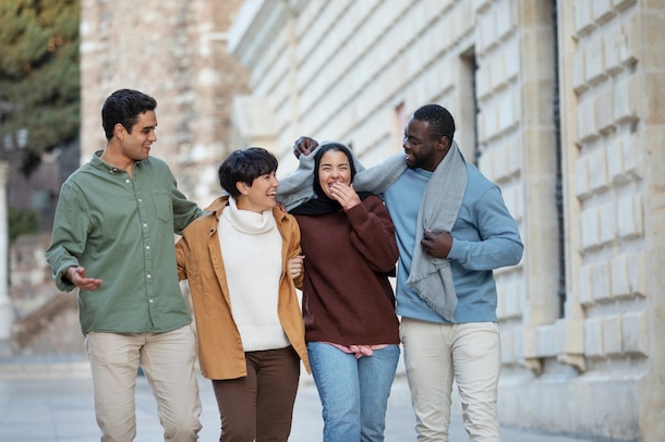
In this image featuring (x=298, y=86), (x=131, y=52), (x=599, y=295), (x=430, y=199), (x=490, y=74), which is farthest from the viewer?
(x=131, y=52)

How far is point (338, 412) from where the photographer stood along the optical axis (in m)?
8.27

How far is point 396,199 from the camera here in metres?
8.71

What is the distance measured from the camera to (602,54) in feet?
43.5

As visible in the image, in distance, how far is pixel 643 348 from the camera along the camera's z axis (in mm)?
12327

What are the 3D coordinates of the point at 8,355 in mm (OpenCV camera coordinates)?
(-8233, 3418, 49084)

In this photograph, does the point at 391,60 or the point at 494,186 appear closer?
the point at 494,186

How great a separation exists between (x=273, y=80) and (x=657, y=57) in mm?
19057

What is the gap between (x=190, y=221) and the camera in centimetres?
914

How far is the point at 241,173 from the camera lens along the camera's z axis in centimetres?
868

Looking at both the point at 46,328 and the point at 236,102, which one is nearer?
the point at 236,102

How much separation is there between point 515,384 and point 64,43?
59762mm

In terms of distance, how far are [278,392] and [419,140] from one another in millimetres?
1279

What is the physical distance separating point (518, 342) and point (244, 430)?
7.63m

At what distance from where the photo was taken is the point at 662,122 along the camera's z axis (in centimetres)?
1229

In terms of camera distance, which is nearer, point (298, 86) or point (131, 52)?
point (298, 86)

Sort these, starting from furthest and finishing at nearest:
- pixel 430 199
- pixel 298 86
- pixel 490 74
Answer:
pixel 298 86, pixel 490 74, pixel 430 199

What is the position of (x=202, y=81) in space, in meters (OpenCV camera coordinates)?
(-2.78, -2.99, 41.31)

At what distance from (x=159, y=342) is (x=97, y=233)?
1.84 ft

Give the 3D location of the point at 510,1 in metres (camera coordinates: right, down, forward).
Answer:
(1.46, -1.80, 15.82)

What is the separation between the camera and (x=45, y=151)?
74250 millimetres

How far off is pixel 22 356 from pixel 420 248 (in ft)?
135

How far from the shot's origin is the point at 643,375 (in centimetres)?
1220
